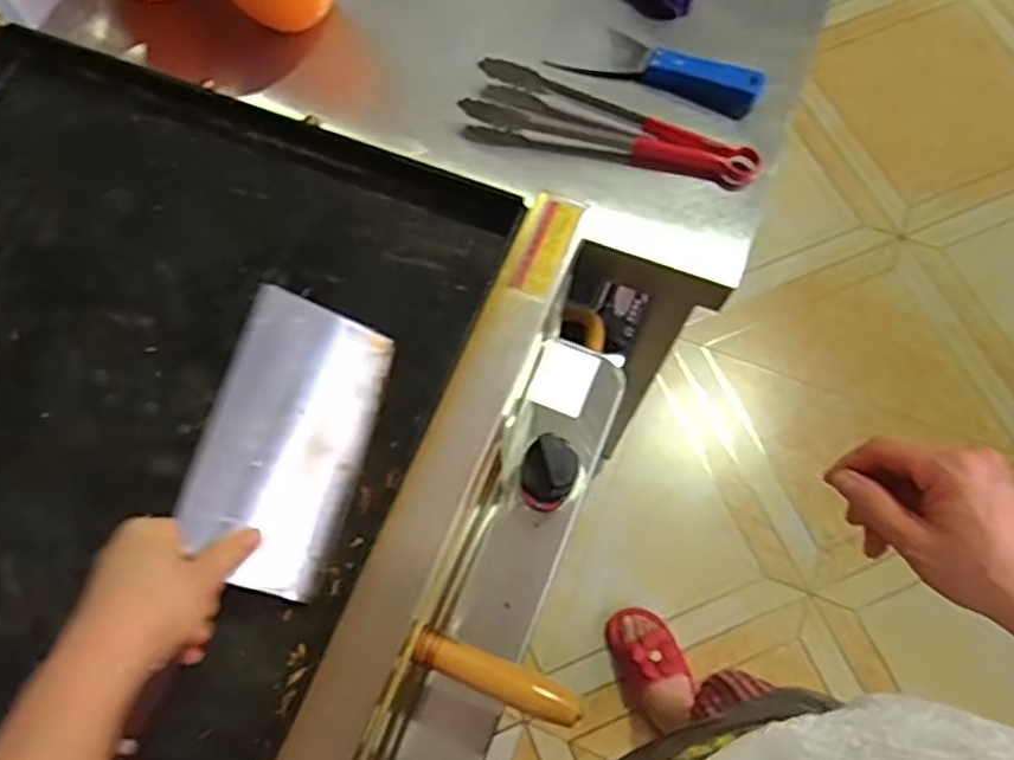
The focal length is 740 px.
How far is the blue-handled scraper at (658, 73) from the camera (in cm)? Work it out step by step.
Opposite edges: (544, 61), (742, 118)
Physical size: about 20.6 cm
Size in pixels = sqrt((742 - 544)^2 + (118 - 61)^2) = 206 px
Depth = focal length * physical size / size in pixels = 740 * 20.6 / 206 = 74.0 cm
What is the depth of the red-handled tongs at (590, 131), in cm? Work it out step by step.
Opposite edges: (457, 102), (762, 161)
Physical size: about 30.9 cm
Size in pixels = sqrt((762 - 457)^2 + (161 - 102)^2) = 311 px
Depth = focal length * physical size / size in pixels = 740 * 30.9 / 311 = 73.5 cm
